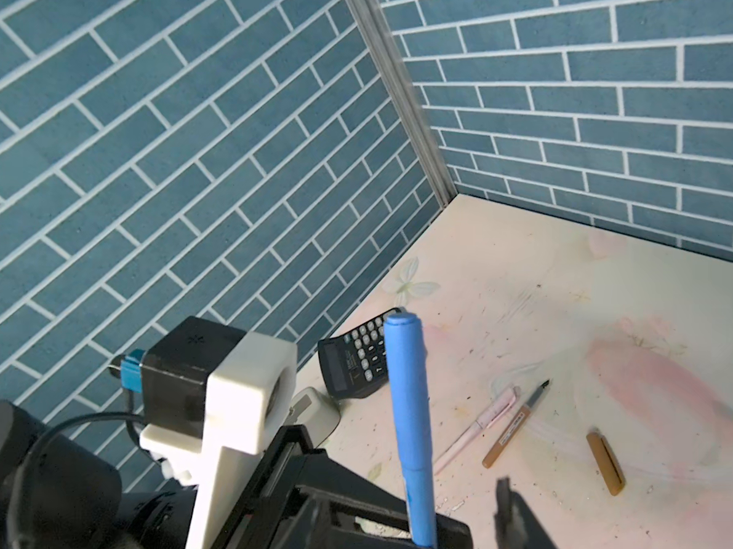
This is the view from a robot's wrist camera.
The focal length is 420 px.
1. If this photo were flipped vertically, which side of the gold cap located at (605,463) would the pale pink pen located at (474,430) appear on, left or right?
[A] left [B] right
A
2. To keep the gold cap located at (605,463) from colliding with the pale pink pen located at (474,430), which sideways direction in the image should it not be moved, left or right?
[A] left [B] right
A
